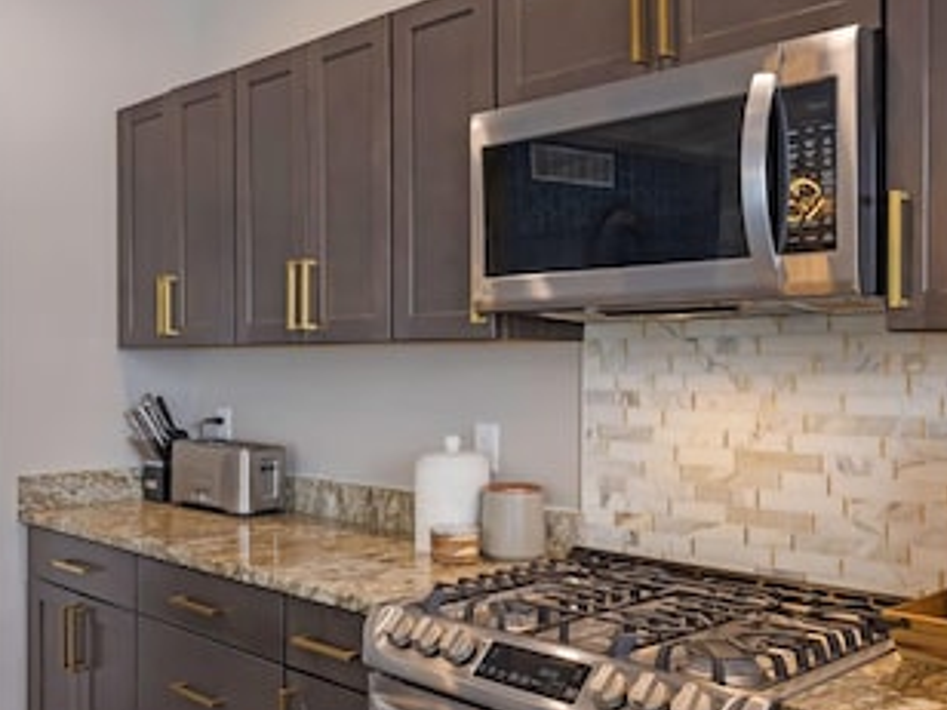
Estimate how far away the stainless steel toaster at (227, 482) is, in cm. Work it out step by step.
Opposite edges: (170, 474), (287, 480)
Actual span ≈ 35.2 cm
Span in the image = √((287 − 170)² + (480 − 474)²) = 117 px
Focal length ≈ 1100 px
Depth = focal length × actual span ÷ span in the image = 1100 × 35.2 ÷ 117 = 330.9 cm
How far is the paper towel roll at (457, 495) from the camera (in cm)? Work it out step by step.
Opposite edges: (455, 435), (422, 555)
Actual span ≈ 29.4 cm
Span in the image = √((455 − 422)² + (555 − 435)²) = 124 px
Depth = focal length × actual span ÷ span in the image = 1100 × 29.4 ÷ 124 = 260.8 cm
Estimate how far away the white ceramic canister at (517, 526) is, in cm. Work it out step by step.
Opposite edges: (512, 481), (512, 561)
Actual span ≈ 18.3 cm
Span in the image = 561 − 481 = 80 px
Depth = focal length × actual span ÷ span in the image = 1100 × 18.3 ÷ 80 = 251.6 cm
